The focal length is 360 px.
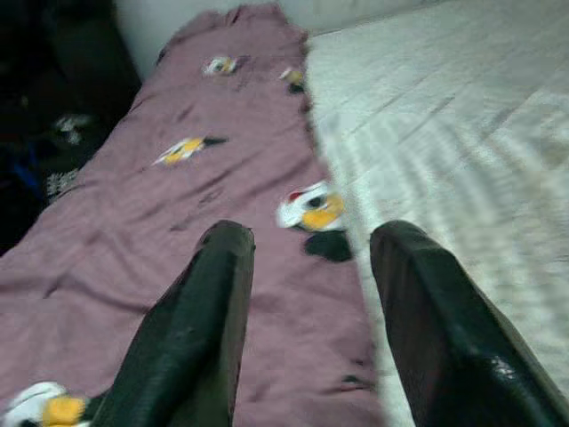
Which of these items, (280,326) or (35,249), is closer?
(280,326)

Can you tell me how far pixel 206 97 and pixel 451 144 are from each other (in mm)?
582

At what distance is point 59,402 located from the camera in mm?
281

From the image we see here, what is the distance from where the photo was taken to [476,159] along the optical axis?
0.454 meters

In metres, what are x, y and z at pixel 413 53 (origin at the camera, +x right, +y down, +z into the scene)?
(0.291, -0.356, 0.824)

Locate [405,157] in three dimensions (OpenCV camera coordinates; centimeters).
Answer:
(16.5, -7.4, 50.0)

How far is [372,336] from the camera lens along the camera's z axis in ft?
0.942

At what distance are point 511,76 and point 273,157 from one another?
438 millimetres

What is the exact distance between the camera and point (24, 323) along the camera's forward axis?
381 mm

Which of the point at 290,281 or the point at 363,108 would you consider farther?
the point at 363,108

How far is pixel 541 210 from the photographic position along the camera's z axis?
0.362 meters

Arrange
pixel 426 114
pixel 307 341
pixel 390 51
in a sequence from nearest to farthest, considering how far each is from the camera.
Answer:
pixel 307 341 → pixel 426 114 → pixel 390 51

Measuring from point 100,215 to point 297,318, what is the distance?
368 mm

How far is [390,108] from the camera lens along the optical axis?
2.061 ft

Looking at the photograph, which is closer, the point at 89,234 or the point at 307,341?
the point at 307,341

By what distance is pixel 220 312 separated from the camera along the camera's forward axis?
2.44 inches

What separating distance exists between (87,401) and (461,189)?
1.367 ft

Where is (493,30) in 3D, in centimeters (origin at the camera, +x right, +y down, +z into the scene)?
(47.2, -40.8, 82.5)

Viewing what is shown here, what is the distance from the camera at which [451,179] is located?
1.430 ft

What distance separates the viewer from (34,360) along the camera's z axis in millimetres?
324

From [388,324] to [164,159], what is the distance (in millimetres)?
612

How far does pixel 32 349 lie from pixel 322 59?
2.904 ft

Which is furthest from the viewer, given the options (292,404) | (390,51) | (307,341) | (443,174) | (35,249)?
(390,51)
